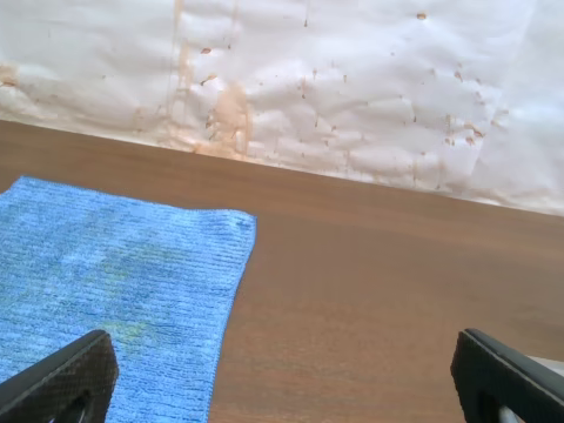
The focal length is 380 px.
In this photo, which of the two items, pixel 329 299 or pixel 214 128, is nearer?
pixel 329 299

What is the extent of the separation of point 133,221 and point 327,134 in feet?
1.07

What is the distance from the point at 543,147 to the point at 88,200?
2.144 feet

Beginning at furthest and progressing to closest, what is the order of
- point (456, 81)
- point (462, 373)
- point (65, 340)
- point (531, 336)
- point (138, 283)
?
point (456, 81)
point (531, 336)
point (138, 283)
point (65, 340)
point (462, 373)

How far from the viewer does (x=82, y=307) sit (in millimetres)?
311

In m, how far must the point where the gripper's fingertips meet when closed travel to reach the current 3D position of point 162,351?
0.22

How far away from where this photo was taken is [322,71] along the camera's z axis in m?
0.56

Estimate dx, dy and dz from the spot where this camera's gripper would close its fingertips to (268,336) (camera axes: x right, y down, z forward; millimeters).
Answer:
(-10, 69, 222)

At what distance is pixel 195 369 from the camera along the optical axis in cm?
27.8

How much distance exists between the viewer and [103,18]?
54.5 centimetres

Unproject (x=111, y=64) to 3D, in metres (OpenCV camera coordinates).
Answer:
(-0.261, -0.226, 0.574)

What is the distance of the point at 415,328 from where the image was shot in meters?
0.35

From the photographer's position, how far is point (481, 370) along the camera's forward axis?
0.08 m

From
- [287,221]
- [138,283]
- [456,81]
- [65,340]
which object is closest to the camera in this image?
[65,340]

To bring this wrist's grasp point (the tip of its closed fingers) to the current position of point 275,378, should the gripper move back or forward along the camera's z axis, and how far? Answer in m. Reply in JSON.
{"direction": "forward", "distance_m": 0.188}

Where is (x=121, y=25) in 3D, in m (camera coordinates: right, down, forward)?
(-0.234, -0.272, 0.548)

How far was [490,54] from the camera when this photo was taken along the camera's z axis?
534 millimetres

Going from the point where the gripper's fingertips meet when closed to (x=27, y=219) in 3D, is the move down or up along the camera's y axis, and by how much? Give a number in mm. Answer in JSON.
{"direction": "up", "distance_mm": 28}

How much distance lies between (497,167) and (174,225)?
50.4 centimetres

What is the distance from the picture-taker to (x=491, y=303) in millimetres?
403

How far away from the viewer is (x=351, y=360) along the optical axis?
1.018 ft

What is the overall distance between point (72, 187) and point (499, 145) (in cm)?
61.5

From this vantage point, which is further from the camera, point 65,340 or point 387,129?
point 387,129

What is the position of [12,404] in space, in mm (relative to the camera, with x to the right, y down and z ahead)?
(-47, 34, 64)

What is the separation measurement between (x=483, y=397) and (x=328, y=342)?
10.03 inches

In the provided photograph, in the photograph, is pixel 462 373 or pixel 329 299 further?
pixel 329 299

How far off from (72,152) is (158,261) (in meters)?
0.30
